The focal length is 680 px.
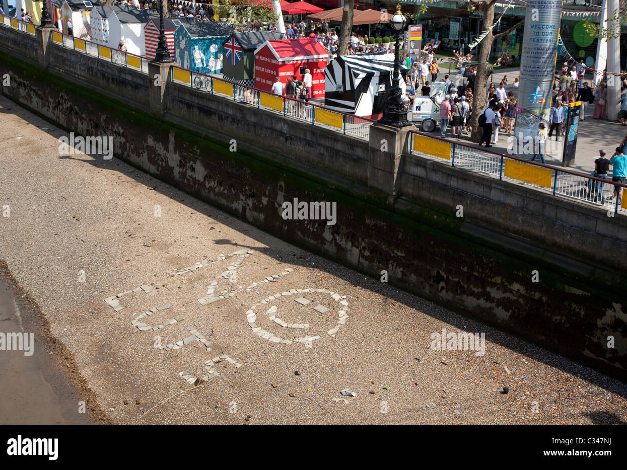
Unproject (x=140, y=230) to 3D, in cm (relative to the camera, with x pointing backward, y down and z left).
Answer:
(-2196, -16, 562)

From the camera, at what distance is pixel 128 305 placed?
58.7 ft

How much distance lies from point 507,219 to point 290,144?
25.5 ft

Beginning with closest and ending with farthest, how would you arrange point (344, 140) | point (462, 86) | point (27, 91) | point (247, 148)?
point (344, 140), point (247, 148), point (462, 86), point (27, 91)

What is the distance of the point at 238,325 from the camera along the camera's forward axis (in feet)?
55.0

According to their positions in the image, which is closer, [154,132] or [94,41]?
[154,132]

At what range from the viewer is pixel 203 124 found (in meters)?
24.4

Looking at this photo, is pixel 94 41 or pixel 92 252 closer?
pixel 92 252

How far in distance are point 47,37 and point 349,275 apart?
2345 cm

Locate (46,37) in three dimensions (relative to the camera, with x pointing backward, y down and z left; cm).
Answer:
(-3398, -993, 1344)

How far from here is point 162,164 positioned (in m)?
26.2

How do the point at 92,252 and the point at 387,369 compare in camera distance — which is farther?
the point at 92,252

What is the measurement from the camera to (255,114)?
2208 cm

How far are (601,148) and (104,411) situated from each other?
53.2ft

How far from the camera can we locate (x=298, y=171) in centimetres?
2083

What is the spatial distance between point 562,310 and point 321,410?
573cm

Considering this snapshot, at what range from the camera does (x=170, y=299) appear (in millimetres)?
18070

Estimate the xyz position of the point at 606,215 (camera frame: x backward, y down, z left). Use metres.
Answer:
(-14.17, -0.41, -6.10)

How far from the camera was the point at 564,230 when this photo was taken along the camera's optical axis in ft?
48.9

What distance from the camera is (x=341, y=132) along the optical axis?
19.4m

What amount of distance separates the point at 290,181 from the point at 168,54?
8856 millimetres

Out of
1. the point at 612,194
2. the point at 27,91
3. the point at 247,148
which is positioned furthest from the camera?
the point at 27,91

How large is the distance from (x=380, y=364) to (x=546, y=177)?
5569mm
